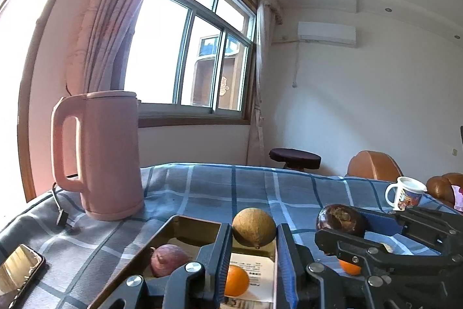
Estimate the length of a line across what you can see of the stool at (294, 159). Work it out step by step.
True span ≈ 58.3 cm
Edges: (269, 155), (320, 163)
Apparent span = √((320 - 269)² + (163 - 155)²) = 52 px
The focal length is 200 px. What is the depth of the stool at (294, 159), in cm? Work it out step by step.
Distance = focal length · true span / apparent span = 200 · 58.3 / 52 = 224.2 cm
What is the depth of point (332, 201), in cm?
47.3
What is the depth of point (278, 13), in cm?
203.5
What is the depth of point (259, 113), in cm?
249.1
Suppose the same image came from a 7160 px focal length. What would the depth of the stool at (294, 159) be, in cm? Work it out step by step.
Distance = focal length · true span / apparent span = 7160 · 58.3 / 52 = 8027.5 cm
